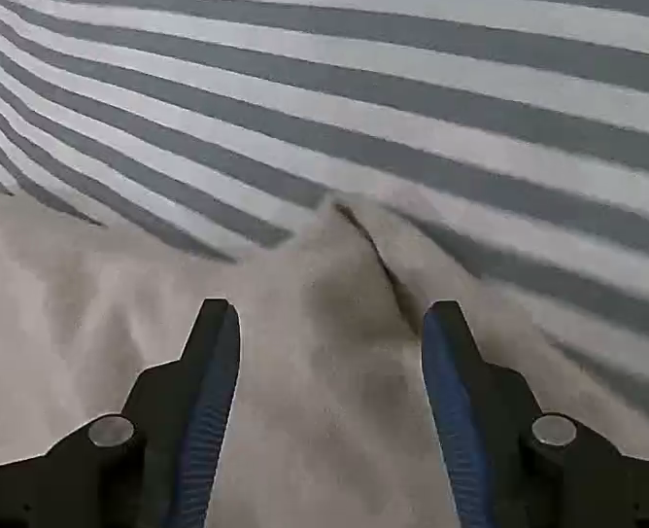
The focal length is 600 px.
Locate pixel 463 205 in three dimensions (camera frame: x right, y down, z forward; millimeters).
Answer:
(31, -13, 131)

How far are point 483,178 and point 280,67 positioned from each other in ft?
0.23

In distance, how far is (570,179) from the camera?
11.6 cm

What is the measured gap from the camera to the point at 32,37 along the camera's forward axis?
0.26 m

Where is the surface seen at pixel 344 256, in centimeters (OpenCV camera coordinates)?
(0.5, -0.2, 14.1)

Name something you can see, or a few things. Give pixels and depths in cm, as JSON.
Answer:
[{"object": "small pointed wrinkle", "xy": [346, 264], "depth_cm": 14.0}]

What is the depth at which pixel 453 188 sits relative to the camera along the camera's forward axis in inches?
5.20

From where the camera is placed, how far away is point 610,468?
0.07 m

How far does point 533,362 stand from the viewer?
11.8 centimetres

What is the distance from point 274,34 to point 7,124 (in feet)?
0.63

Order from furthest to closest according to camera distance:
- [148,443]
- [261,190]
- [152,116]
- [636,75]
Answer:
1. [152,116]
2. [261,190]
3. [636,75]
4. [148,443]

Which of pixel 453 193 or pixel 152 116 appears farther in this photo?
pixel 152 116

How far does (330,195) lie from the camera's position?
15.2cm

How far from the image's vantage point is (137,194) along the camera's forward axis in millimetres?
203

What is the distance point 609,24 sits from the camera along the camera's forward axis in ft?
0.35

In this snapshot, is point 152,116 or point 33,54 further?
point 33,54

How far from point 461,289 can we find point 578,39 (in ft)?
0.20

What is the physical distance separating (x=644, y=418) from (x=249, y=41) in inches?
5.74
